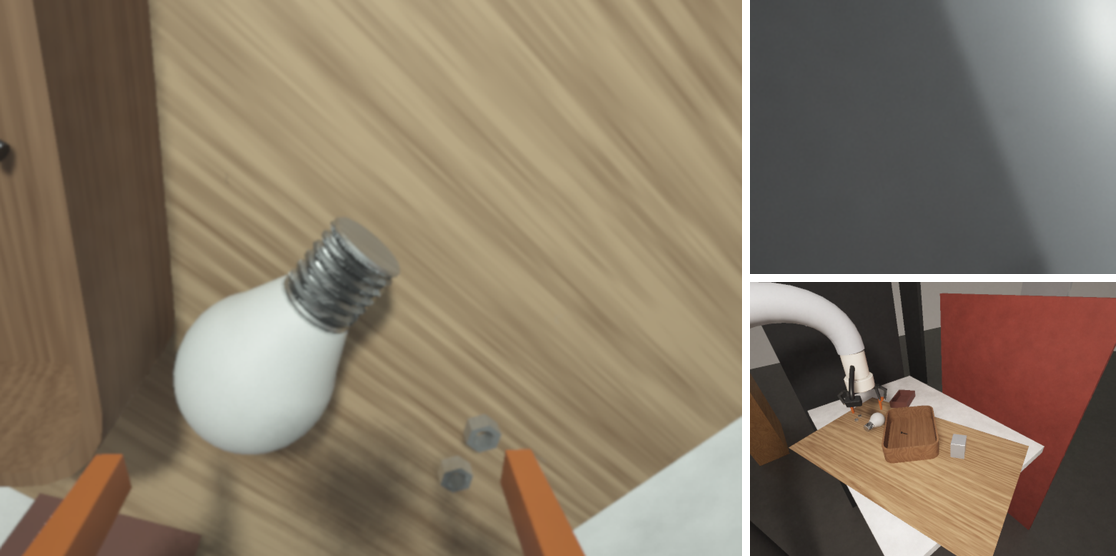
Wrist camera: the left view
* **the point at <436, 78> to the nut seen at <485, 437> dist:** 147 mm
* **the bulb seen at <280, 345> to the point at <212, 61> dist:** 88 mm
* **the point at <145, 428> to the point at <38, 450> dist:** 57 mm
* **the point at <231, 534> to the point at <38, 467> dist:** 117 mm
* **how much farther the nut seen at <485, 437> is than the bulb seen at <280, 345>:** 71 mm
